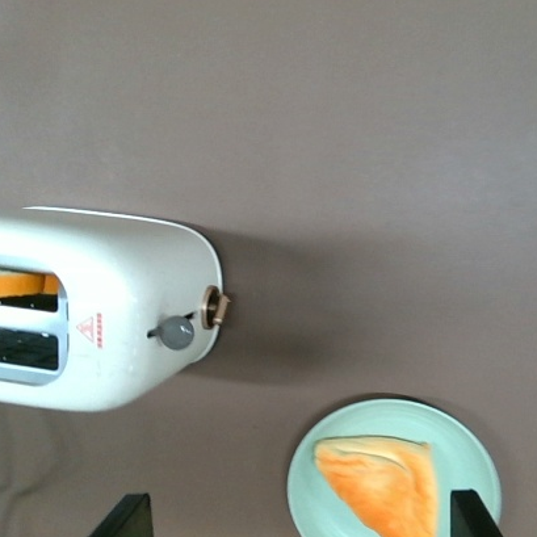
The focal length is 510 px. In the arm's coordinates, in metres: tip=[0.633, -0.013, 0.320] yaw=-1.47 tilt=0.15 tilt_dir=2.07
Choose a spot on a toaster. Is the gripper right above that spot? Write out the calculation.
Toaster: at (131, 310)
Where the gripper would land: (376, 307)
Gap right in the picture ≈ -0.150 m
Gap up in the picture ≈ 0.025 m
Picture right, in the arm's axes = (cos(yaw), sin(yaw)) = (cos(-1.47), sin(-1.47)) = (0.101, -0.995)
Picture up, in the arm's axes = (-sin(yaw), cos(yaw)) = (0.995, 0.101)
Move = gap right * picture right + gap up * picture up = -0.150 * (0.101, -0.995) + 0.025 * (0.995, 0.101) = (0.010, 0.152) m
Target = tip + move = (0.633, -0.013) + (0.010, 0.152) = (0.643, 0.139) m
Distance to move = sqrt(0.010^2 + 0.152^2) = 0.152 m
Lined up (within 0.02 m)? 0.152 >= 0.02, so no
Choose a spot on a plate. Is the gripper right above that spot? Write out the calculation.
Plate: at (330, 529)
Where the gripper would land: (376, 307)
Gap right in the picture ≈ -0.047 m
Gap up in the picture ≈ -0.224 m
Picture right, in the arm's axes = (cos(yaw), sin(yaw)) = (cos(-1.47), sin(-1.47)) = (0.101, -0.995)
Picture up, in the arm's axes = (-sin(yaw), cos(yaw)) = (0.995, 0.101)
Move = gap right * picture right + gap up * picture up = -0.047 * (0.101, -0.995) + (-0.224) * (0.995, 0.101) = (-0.228, 0.024) m
Target = tip + move = (0.633, -0.013) + (-0.228, 0.024) = (0.405, 0.011) m
Distance to move = sqrt((-0.228)^2 + 0.024^2) = 0.229 m
Lined up (within 0.02 m)? 0.229 >= 0.02, so no
